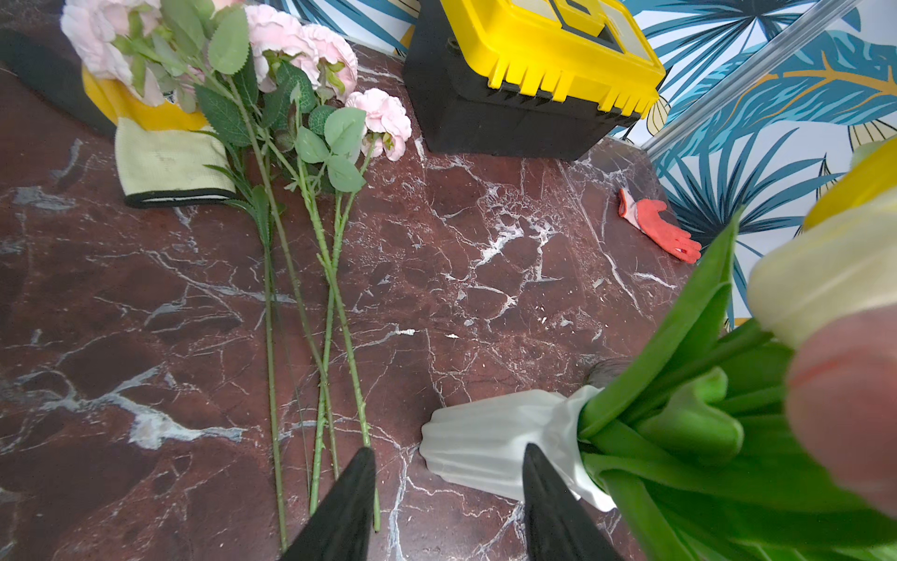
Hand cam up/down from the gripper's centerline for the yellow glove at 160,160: up
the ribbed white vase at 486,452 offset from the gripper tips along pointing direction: 75 millimeters
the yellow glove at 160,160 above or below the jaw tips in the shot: above
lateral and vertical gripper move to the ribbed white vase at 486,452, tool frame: 25 millimeters right and 102 millimeters down
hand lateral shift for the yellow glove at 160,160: 242 millimeters left
